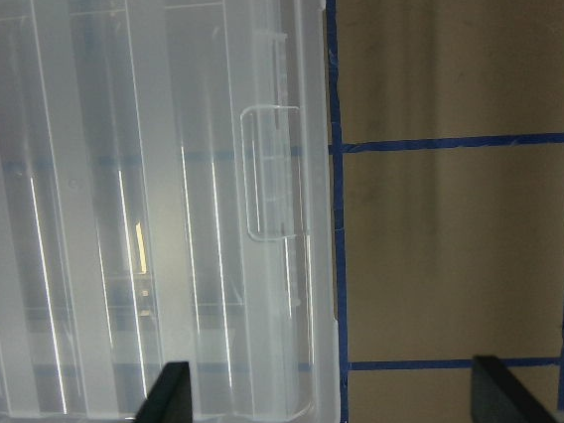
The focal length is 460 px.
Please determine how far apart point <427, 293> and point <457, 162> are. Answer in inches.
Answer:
5.6 inches
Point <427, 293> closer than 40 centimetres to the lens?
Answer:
no
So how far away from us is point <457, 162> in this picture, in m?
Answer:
0.460 metres
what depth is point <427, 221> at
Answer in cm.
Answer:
47.3 centimetres
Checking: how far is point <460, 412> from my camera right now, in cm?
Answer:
51.1 centimetres
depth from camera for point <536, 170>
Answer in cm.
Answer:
45.5 centimetres
